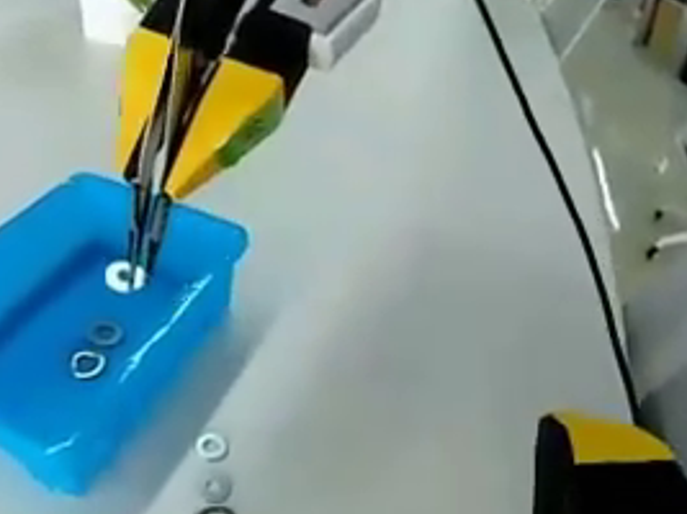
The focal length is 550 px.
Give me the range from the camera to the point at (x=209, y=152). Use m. approx. 0.155 m
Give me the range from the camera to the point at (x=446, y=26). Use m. approx. 0.982 m
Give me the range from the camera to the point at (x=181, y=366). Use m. approx. 0.270 m
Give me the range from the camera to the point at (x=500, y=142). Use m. approx. 0.578 m
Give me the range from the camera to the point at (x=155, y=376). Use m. approx. 0.240 m
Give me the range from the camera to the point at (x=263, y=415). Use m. approx. 0.266 m
